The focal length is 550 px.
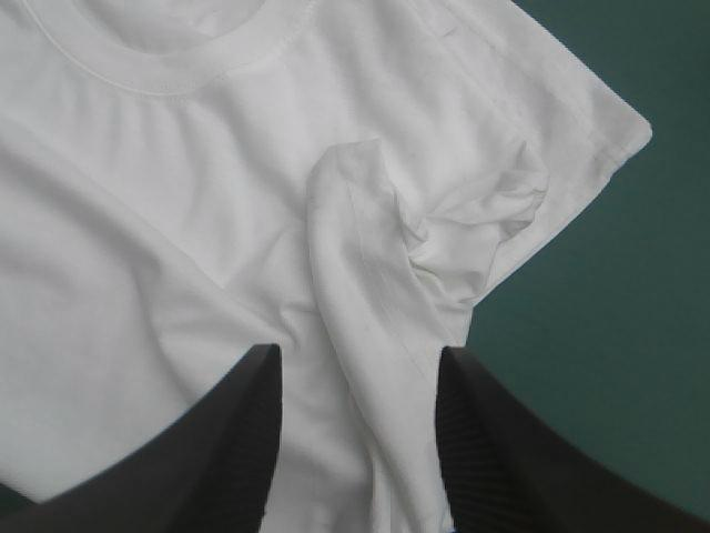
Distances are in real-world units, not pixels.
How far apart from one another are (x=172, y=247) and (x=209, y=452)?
0.662 ft

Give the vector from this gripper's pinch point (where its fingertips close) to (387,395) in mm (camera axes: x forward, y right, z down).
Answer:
(110, 13, 34)

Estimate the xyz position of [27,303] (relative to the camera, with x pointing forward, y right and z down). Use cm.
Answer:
(26.0, -15.4, 3.0)

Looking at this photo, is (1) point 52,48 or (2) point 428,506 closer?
(2) point 428,506

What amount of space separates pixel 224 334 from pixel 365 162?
10.7 cm

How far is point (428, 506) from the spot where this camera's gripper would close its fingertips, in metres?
0.12

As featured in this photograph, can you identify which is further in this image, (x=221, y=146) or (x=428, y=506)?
(x=221, y=146)

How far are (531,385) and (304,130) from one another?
0.17 m

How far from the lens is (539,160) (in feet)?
0.89

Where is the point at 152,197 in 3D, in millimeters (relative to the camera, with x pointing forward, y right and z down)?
(268, -98, -21)

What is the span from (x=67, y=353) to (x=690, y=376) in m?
0.29

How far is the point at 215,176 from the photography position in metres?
0.27

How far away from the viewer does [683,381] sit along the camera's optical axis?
0.27m

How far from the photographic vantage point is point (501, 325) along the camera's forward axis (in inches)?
10.47

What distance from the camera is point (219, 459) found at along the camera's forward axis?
0.07 m

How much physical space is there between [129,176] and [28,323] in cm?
8.3

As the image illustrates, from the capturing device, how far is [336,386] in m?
0.26

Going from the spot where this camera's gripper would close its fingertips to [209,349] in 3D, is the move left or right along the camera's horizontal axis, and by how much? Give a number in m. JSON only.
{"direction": "left", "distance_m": 0.070}

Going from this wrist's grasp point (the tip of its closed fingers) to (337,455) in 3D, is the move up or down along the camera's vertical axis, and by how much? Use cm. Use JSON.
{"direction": "down", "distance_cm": 6.4}

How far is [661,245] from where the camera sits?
27.2 cm

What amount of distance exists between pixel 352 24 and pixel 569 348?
7.62 inches

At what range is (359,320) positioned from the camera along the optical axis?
0.820 ft

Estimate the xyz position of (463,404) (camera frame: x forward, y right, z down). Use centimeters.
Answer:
(9.8, 1.9, 2.9)

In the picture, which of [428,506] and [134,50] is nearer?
[428,506]

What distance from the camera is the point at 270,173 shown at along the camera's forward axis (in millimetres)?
271
